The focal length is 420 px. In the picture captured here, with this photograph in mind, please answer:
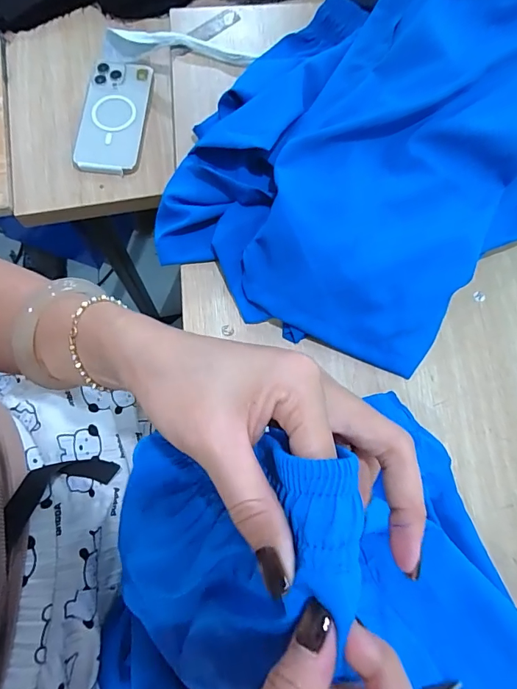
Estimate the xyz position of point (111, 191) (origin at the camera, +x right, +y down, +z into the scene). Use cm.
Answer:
(-17.7, -18.3, 49.4)

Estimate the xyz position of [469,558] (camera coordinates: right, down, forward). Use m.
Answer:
(0.161, 0.165, 0.330)

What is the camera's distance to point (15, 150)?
508 millimetres

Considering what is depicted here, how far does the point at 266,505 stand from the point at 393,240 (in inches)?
11.96

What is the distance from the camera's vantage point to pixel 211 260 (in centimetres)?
43.0

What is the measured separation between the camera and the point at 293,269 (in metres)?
0.398

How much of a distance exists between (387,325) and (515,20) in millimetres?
317

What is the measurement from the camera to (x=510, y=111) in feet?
1.324

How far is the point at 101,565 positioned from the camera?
1.113 ft

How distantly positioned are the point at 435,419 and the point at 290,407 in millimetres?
281

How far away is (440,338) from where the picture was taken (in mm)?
422

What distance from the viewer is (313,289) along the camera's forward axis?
1.319 ft

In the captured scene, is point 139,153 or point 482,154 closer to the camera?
point 482,154

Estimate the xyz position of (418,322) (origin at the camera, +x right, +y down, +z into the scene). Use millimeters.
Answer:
(150, -21, 404)

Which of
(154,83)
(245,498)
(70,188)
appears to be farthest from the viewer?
(154,83)

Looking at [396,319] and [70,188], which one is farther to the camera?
[70,188]

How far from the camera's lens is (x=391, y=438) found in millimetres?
180

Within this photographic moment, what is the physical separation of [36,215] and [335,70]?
368 mm

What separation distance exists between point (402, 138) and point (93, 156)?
1.139 feet

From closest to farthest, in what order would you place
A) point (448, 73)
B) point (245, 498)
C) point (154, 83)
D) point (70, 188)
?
1. point (245, 498)
2. point (448, 73)
3. point (70, 188)
4. point (154, 83)

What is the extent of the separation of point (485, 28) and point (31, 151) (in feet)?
1.678

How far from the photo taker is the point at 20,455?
1.089 ft

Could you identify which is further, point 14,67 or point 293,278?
point 14,67
